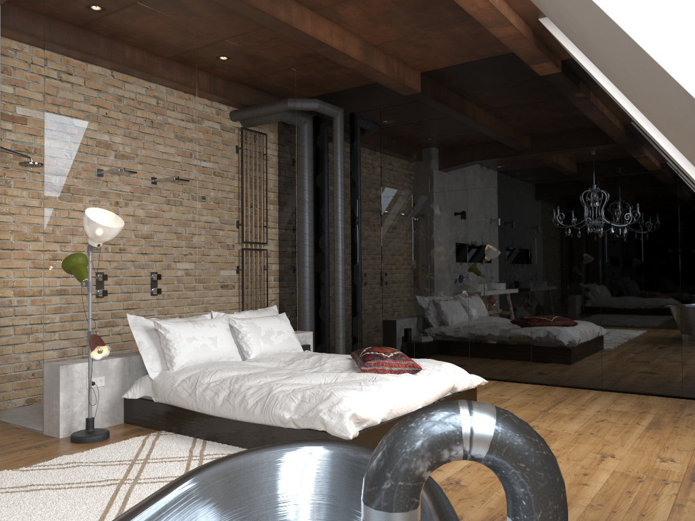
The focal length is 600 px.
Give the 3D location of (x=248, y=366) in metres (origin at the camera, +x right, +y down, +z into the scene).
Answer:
(-0.76, 0.81, 4.58)

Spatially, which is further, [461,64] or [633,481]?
[461,64]

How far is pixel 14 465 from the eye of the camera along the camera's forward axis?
11.6ft

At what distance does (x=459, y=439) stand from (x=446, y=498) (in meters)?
0.58

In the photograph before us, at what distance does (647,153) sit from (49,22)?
5.04 m

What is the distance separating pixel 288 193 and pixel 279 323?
1635mm

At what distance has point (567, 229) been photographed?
583 centimetres

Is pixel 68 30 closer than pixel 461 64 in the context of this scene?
Yes

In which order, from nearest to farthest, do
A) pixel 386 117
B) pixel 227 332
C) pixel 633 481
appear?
pixel 633 481
pixel 227 332
pixel 386 117

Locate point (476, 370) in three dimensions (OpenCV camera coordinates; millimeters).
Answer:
(1361, 1161, 6334)

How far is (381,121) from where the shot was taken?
7044 millimetres

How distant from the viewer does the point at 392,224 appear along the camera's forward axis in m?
6.94

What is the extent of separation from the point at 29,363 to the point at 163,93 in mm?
2613

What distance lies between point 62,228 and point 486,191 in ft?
13.3

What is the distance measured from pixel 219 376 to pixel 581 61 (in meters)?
3.67

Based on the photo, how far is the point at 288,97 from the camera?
21.4ft

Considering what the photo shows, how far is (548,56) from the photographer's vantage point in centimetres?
553

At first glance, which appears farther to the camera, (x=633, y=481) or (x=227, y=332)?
(x=227, y=332)

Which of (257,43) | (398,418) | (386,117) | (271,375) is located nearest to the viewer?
(398,418)

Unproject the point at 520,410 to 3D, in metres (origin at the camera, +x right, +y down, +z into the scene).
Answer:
(1.39, 1.20, 4.82)

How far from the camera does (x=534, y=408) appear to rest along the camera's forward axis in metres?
4.91

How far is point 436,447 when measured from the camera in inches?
37.6

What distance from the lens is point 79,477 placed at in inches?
130
